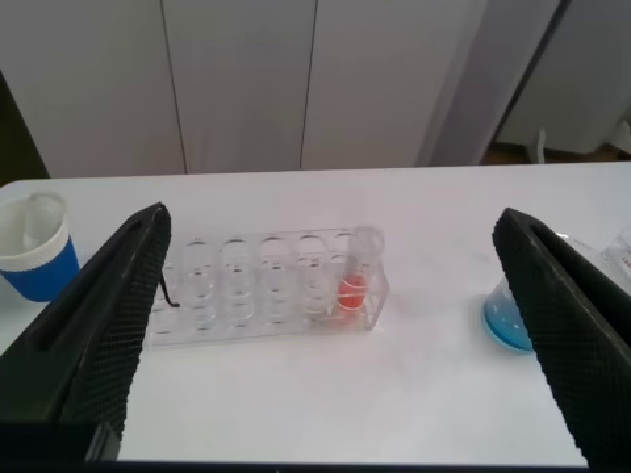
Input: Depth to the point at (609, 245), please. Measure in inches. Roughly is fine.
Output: 22 inches
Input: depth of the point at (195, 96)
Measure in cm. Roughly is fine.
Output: 122 centimeters
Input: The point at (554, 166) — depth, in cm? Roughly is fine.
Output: 65 centimeters
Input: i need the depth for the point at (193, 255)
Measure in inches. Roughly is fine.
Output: 16 inches
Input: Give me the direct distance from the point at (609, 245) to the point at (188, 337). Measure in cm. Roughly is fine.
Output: 52 centimeters
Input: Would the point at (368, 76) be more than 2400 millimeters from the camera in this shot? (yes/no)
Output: no
